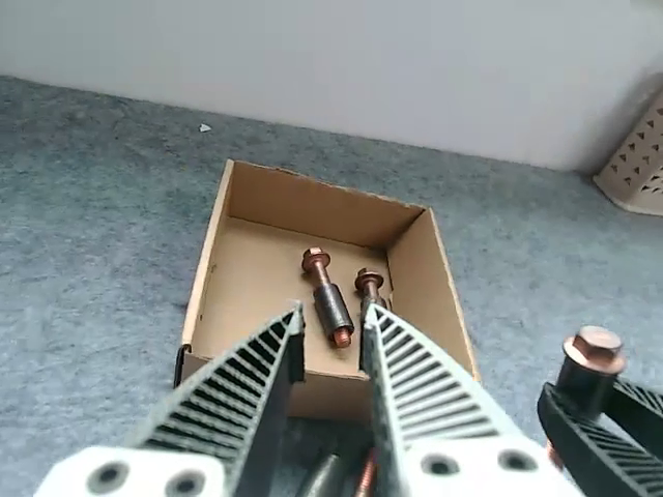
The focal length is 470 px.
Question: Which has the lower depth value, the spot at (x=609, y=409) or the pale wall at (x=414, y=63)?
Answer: the spot at (x=609, y=409)

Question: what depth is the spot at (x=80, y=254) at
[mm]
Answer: 293 millimetres

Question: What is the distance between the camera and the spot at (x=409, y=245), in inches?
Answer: 13.8 inches

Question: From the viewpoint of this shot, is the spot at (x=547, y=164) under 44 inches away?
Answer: yep

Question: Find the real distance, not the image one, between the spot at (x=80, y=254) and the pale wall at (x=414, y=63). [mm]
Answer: 347 millimetres

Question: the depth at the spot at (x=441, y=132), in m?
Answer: 0.529 metres

